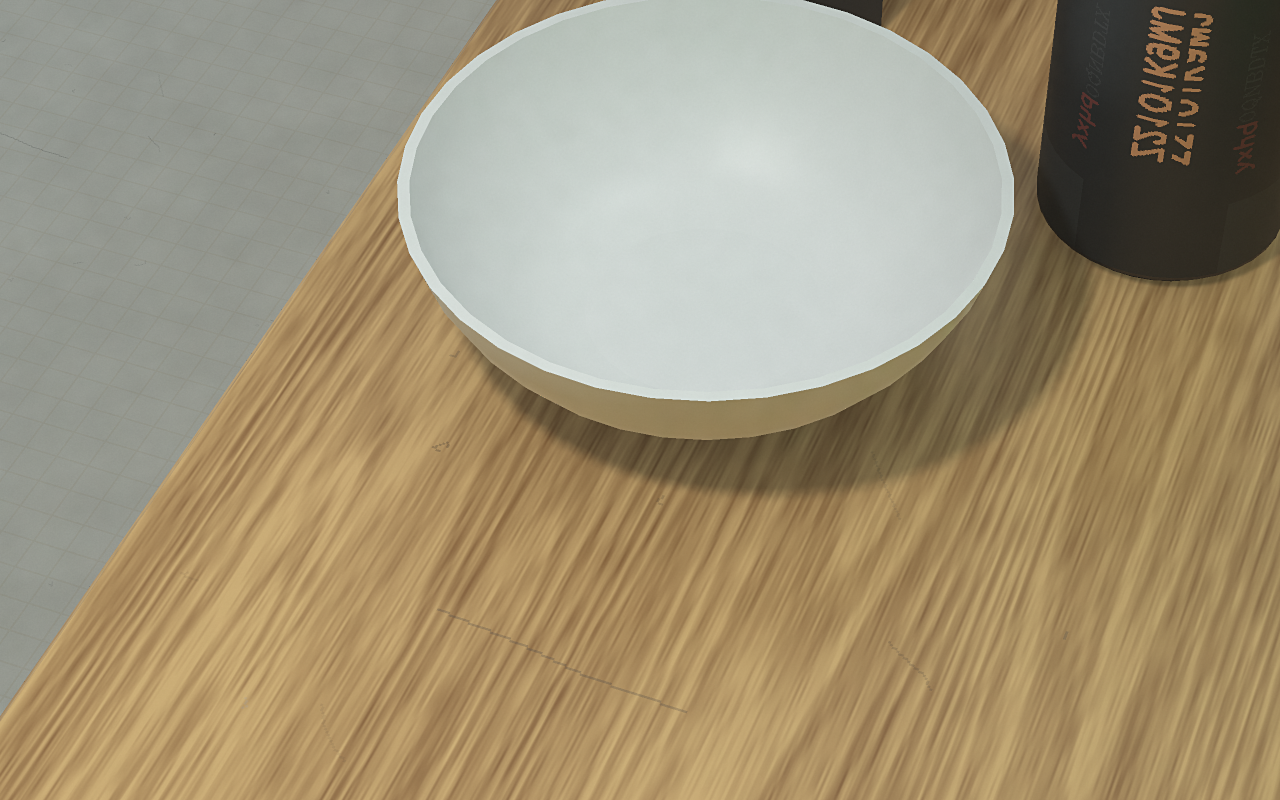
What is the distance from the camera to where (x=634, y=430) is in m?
0.69

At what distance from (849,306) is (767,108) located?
0.209ft

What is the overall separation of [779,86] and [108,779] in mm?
261

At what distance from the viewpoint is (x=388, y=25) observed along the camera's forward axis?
182.4 cm

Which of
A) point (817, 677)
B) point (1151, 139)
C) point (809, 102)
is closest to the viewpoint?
point (817, 677)

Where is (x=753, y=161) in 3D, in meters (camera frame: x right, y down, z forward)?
(0.030, -0.064, 0.776)

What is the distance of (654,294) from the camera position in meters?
0.75

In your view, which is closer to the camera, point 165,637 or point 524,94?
point 165,637

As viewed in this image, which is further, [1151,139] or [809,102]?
[809,102]

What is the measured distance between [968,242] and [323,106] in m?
1.09

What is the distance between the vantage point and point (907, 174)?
754 millimetres

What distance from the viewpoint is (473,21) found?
1826 mm

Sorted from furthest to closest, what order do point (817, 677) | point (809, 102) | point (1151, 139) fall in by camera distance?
point (809, 102), point (1151, 139), point (817, 677)

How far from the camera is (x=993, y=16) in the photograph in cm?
83.7

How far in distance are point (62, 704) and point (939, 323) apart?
0.22 metres

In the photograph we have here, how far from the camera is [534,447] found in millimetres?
720

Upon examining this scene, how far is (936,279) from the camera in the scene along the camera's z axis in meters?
0.73

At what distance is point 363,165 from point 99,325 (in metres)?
0.20

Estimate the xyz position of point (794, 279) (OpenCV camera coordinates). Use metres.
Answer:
(0.040, -0.031, 0.755)

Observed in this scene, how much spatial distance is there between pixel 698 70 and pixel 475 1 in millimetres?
1084

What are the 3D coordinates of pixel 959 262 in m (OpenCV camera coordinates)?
(0.080, -0.034, 0.725)

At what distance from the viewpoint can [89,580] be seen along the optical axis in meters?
1.51
